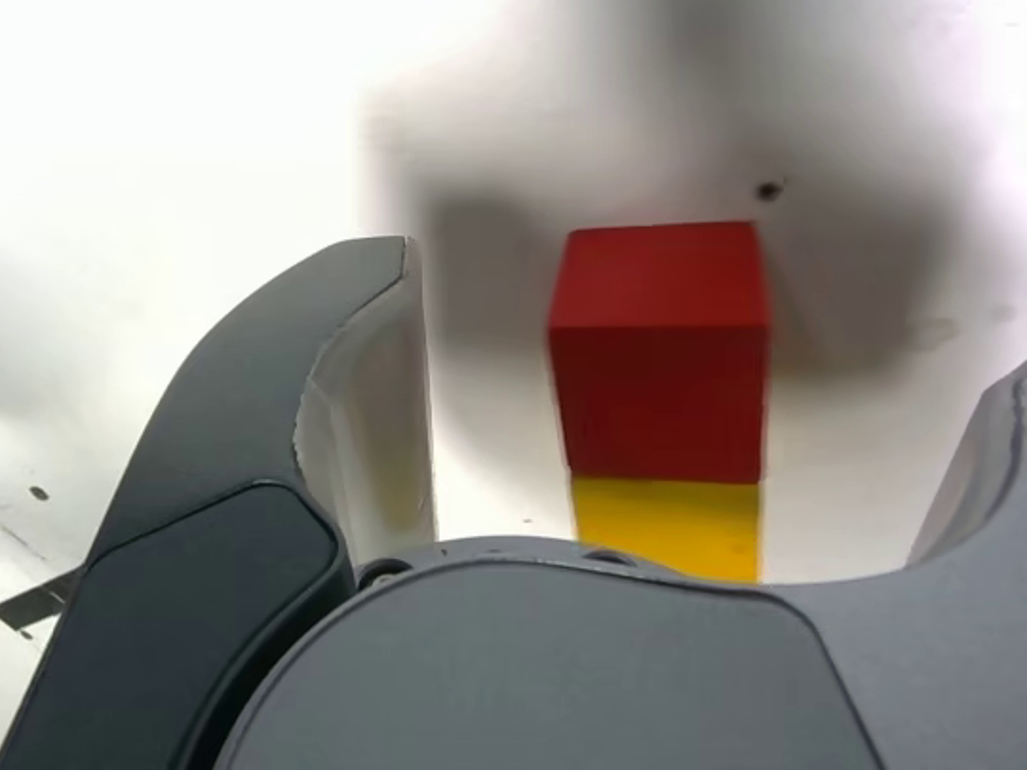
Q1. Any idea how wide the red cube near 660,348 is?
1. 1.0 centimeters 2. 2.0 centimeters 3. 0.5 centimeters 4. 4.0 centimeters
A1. 4.

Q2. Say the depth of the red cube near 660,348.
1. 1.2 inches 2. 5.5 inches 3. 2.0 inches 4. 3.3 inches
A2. 2.

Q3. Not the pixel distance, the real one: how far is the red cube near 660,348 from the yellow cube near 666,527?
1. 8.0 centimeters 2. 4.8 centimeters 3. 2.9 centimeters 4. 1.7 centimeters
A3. 2.

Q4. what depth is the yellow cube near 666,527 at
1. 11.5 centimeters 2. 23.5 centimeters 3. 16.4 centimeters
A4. 3.

